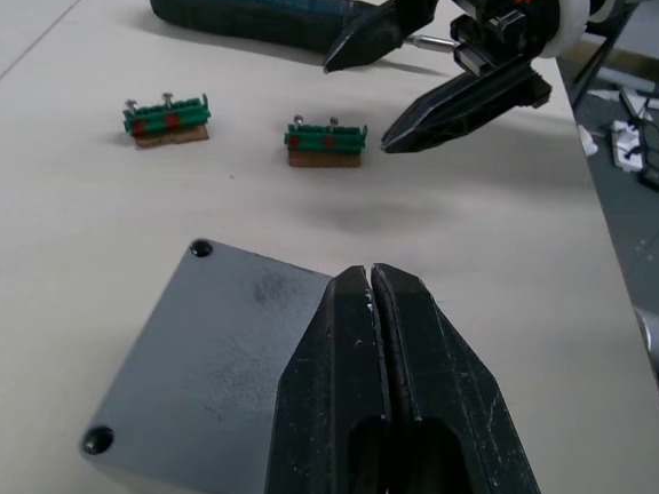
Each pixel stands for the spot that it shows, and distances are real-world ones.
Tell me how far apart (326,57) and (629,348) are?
0.721 ft

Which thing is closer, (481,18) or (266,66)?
(481,18)

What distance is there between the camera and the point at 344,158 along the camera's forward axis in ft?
0.856

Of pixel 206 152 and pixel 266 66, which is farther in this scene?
pixel 266 66

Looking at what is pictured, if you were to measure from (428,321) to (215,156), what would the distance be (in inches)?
8.18

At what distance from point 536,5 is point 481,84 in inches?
1.57

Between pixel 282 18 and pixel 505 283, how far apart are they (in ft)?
0.728

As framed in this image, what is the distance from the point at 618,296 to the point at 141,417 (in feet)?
0.776

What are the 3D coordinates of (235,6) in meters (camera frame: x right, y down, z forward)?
(-0.063, -0.160, 0.296)

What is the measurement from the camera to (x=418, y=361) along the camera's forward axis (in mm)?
64

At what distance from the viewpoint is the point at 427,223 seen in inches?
9.59

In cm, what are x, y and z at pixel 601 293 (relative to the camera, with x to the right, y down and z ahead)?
(14.3, 2.4, 23.7)

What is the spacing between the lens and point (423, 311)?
0.072 meters

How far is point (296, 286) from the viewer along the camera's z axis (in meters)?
0.148

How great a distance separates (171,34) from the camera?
31.4 centimetres

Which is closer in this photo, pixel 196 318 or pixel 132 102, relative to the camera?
pixel 196 318

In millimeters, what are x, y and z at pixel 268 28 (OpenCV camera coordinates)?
(-42, -150, 305)

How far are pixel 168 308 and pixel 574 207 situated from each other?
0.247 meters

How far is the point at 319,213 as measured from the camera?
23.7 cm

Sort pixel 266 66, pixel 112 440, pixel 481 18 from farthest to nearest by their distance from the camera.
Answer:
pixel 266 66, pixel 481 18, pixel 112 440

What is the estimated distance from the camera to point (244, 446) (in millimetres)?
117

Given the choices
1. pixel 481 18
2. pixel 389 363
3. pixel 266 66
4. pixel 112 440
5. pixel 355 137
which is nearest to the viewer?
pixel 389 363

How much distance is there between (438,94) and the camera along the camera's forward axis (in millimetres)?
206
